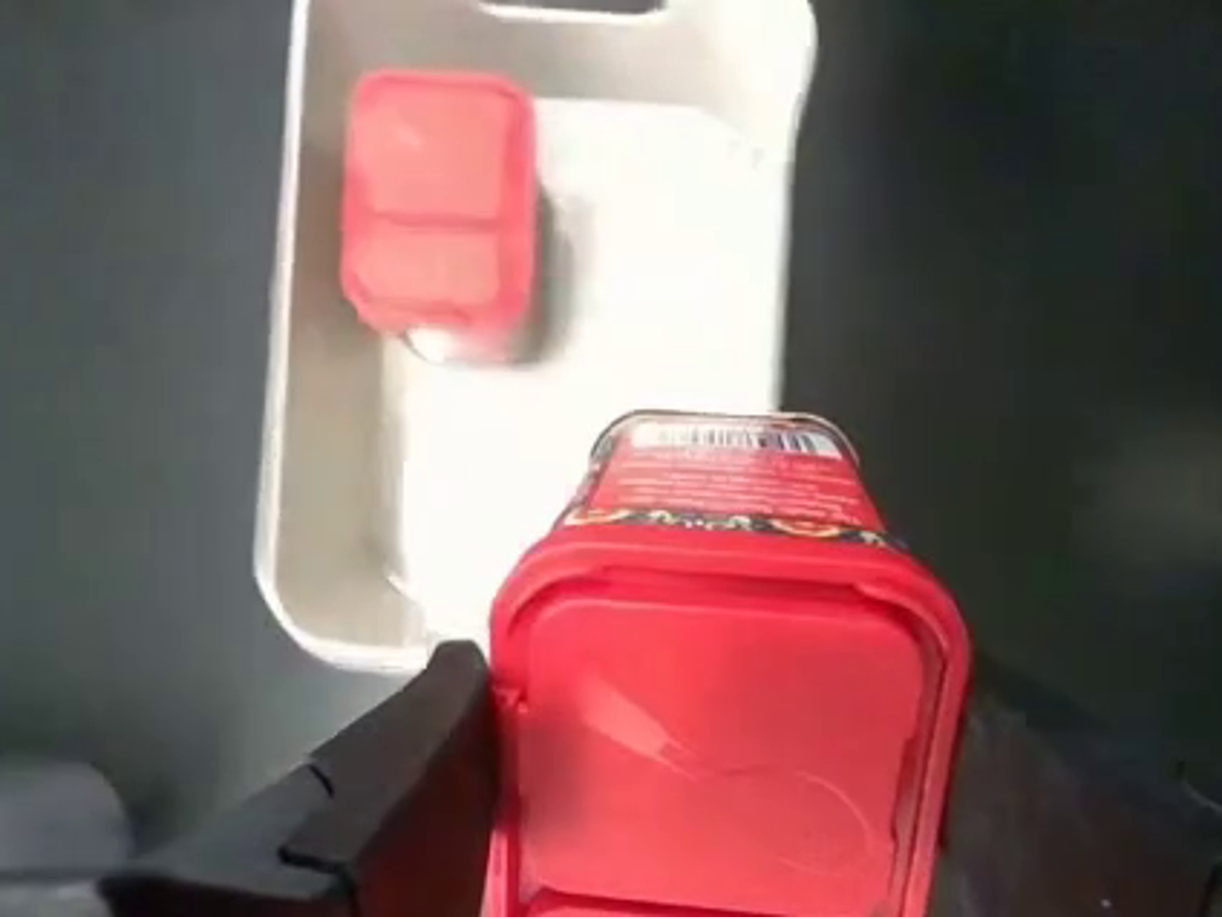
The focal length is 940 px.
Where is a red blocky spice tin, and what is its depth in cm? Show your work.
Location: (730, 638)
Edge pixels: (503, 723), (956, 732)
Size in the image = √((956 - 503)² + (732 - 723)²) = 453 px
Actual size ≈ 4.3 cm
Distance = focal length · actual size / size in the image = 940 · 4.3 / 453 = 8.9 cm
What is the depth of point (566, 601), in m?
0.09
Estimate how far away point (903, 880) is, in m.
0.09
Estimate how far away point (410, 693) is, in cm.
8.9
